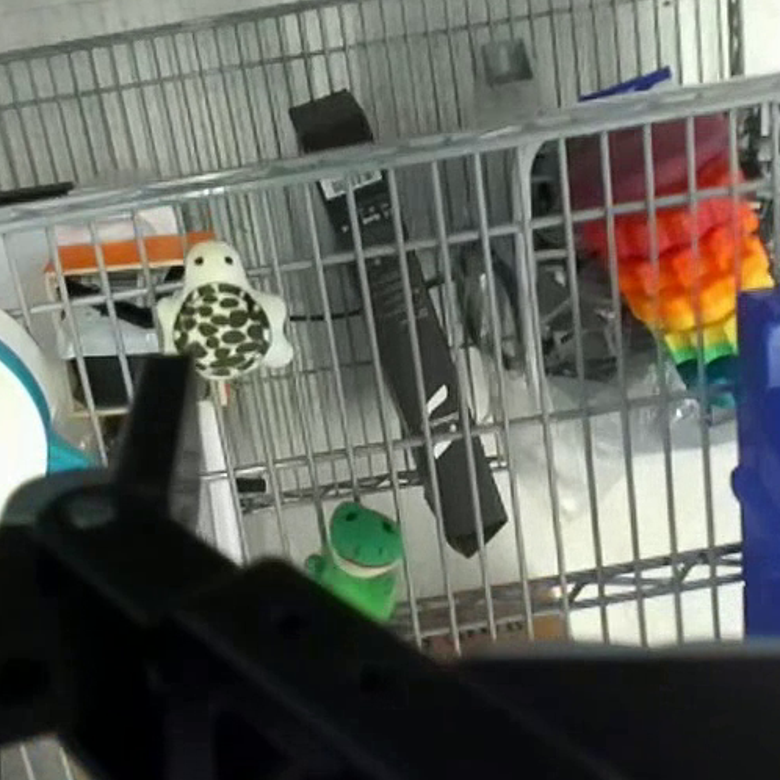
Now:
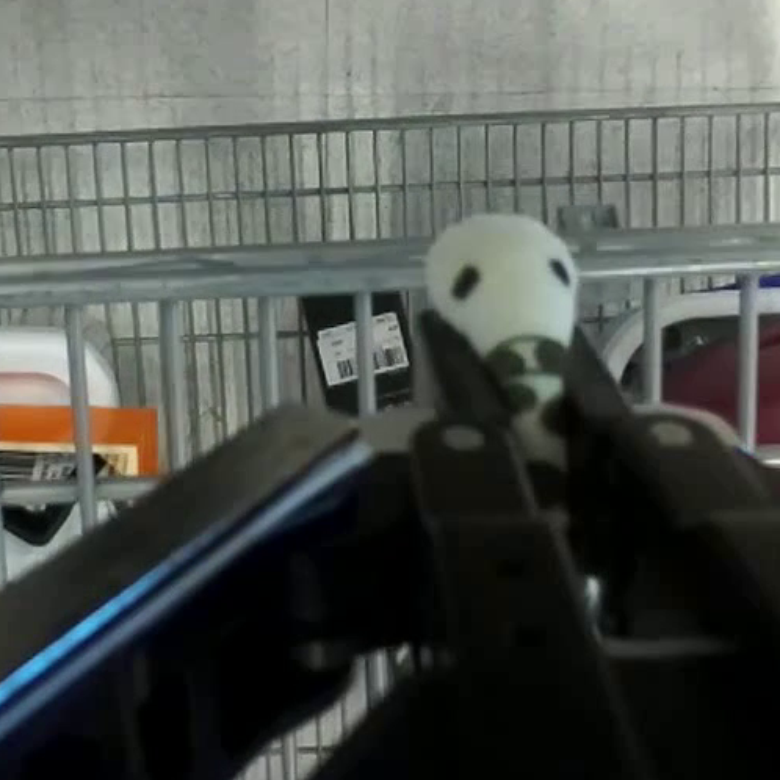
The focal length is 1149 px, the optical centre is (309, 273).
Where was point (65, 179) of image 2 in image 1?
[109, 71]
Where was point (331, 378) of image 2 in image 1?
[328, 193]
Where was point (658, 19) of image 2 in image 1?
out of view
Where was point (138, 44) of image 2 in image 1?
out of view
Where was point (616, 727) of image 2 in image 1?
on the gripper
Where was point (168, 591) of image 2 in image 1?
on the gripper
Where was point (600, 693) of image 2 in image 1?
on the gripper
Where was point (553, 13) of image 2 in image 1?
out of view
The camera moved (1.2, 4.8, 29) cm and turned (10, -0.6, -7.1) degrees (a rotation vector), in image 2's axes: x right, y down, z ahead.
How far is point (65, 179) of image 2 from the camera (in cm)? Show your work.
In image 1: (109, 71)
Lens distortion: small
Corrected for the turn = (109, 71) rotated by (-10, 0.6, 7.1) degrees = (138, 251)
Parallax in x = 138 - 65 = 73 px
Pixels from centre = 138 - 309 = -171 px
Depth = (focal length × move right - pixels from centre × move ahead) / parallax = (1149 × 1.2 - (-171) × 29) / 73 = (1378.8 - (-4959)) / 73 = 6337.8 / 73 = 86.8 cm
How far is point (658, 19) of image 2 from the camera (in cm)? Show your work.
In image 1: out of view, so can't triangulate
Depth ≈ 91.7 cm
